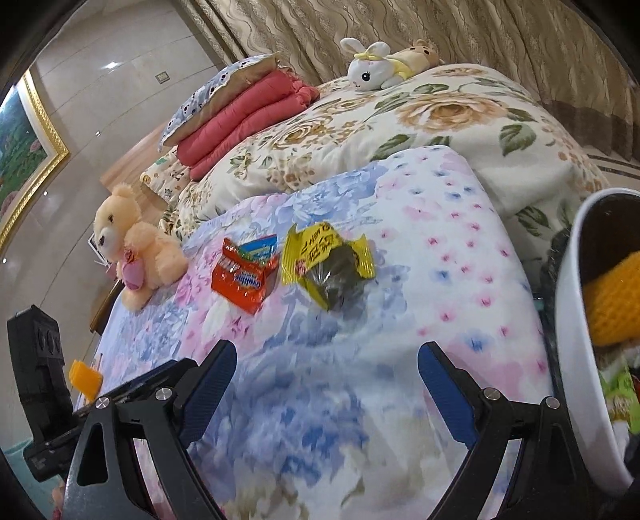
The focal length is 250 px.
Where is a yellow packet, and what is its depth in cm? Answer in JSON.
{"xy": [327, 264], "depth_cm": 15.3}
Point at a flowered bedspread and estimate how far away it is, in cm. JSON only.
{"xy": [325, 425], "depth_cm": 12.2}
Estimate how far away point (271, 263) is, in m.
0.23
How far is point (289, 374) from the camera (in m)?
0.15
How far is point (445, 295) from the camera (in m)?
0.14
